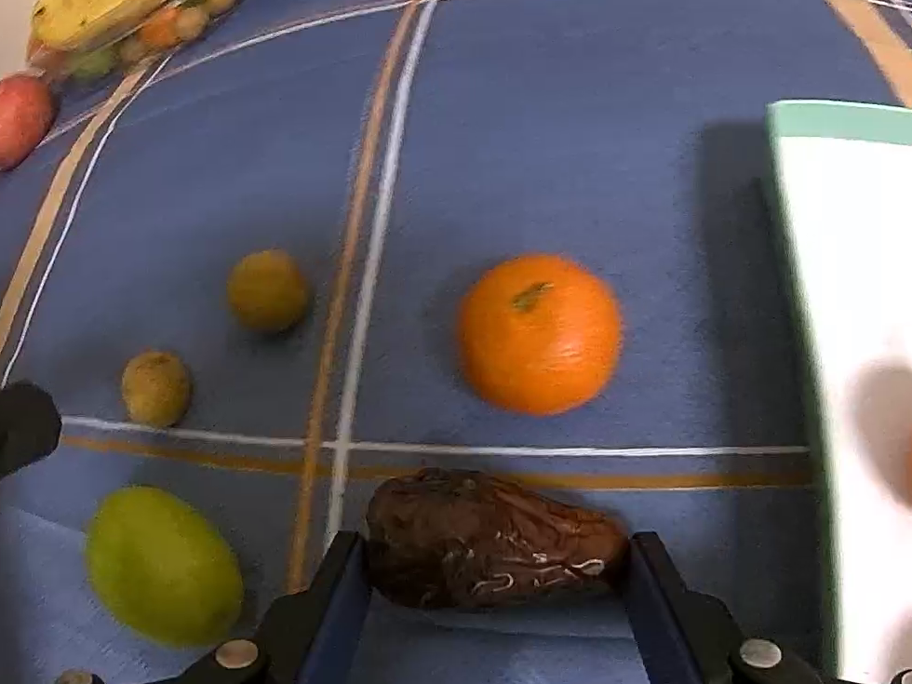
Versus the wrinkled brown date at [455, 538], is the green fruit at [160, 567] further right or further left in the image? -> Left
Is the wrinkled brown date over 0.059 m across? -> No
